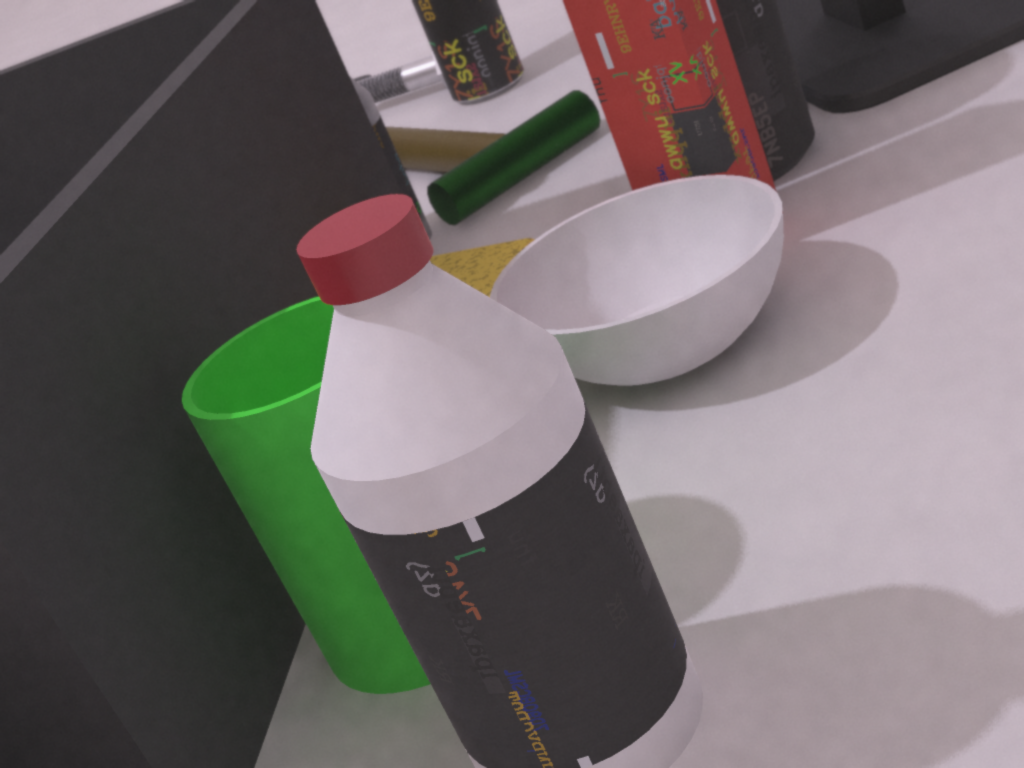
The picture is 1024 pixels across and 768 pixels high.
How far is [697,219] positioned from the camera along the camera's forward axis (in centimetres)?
61.9

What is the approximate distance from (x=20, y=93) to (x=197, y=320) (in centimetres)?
29.3

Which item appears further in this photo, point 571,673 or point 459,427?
point 571,673

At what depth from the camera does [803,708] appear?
39.5 cm

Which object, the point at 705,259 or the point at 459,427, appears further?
the point at 705,259

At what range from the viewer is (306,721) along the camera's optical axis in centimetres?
47.3

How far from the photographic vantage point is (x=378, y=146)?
73.5 centimetres

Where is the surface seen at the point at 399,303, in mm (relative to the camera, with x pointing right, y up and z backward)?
(-26, 19, -345)

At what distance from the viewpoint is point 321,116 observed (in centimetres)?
67.0

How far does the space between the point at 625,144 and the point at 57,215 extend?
271 mm

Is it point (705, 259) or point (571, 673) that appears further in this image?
point (705, 259)

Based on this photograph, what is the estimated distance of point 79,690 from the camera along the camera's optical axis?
1.305ft

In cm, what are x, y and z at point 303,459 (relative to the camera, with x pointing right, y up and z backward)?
(-6.1, -2.2, -42.5)

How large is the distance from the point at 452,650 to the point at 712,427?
0.626ft

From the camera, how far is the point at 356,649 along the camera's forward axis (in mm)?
462

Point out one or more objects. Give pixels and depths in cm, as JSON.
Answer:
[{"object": "bottle", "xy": [490, 510], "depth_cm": 34.8}]

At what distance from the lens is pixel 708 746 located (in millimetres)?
396

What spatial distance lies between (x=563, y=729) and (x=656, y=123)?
0.316m
